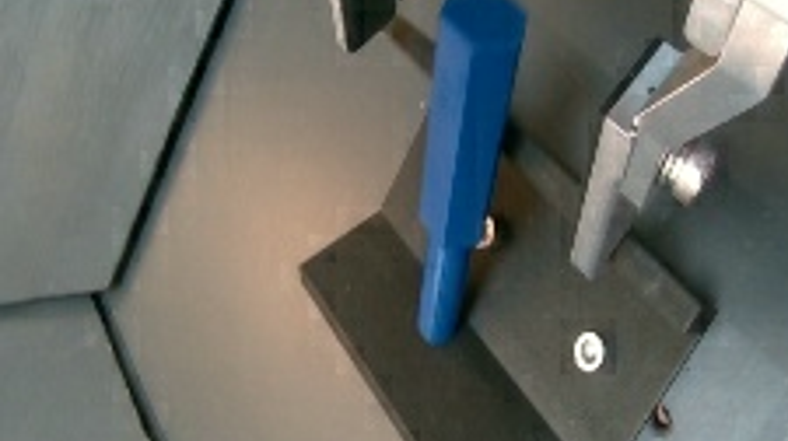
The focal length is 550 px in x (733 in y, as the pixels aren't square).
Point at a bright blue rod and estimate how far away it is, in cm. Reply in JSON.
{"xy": [457, 162], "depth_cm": 14.5}
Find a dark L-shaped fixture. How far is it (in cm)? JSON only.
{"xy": [527, 393], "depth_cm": 19.4}
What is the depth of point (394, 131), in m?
0.24
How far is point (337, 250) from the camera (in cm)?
22.1
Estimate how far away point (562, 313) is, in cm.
19.0
